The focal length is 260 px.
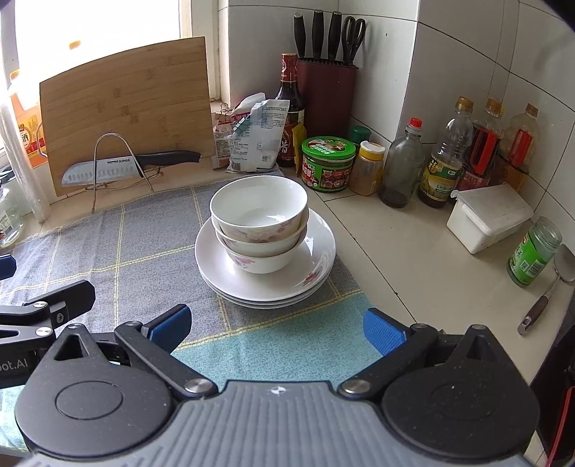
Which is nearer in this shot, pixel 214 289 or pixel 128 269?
pixel 214 289

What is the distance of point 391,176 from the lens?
45.6 cm

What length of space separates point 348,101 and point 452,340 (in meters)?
0.551

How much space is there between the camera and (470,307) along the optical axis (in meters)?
0.327

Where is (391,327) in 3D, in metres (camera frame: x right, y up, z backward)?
(0.048, -0.034, -0.102)

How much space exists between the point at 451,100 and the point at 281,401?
22.67 inches

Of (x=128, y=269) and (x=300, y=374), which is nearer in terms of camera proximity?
(x=300, y=374)

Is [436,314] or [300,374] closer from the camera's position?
[300,374]

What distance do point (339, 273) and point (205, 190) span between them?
29.8 centimetres

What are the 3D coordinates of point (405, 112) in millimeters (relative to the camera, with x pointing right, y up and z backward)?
(233, 244, -405)

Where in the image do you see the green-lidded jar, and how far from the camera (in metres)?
(328, 162), 0.458 metres

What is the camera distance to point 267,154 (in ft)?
1.685

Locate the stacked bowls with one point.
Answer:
(259, 219)

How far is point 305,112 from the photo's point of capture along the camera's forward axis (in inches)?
19.73

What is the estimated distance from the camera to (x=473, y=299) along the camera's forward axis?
0.337m

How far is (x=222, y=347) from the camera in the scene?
0.949 feet

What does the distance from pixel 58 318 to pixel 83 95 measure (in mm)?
492

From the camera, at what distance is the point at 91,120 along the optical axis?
379 mm

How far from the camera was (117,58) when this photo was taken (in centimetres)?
34.4
